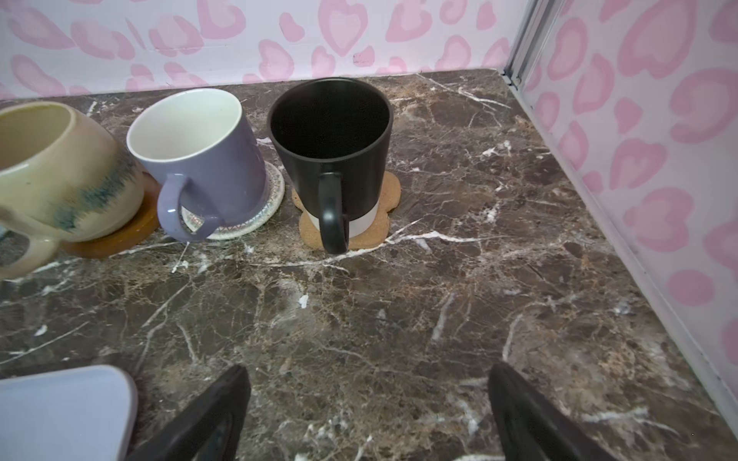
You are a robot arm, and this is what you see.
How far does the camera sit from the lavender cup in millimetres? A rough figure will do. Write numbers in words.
one hundred ninety-four millimetres

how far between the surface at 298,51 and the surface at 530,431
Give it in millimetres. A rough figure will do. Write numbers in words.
four hundred ninety-seven millimetres

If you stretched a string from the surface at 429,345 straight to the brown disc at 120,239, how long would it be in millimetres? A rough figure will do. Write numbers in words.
two hundred ninety-nine millimetres

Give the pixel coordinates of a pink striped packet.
not visible

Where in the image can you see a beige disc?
256,223

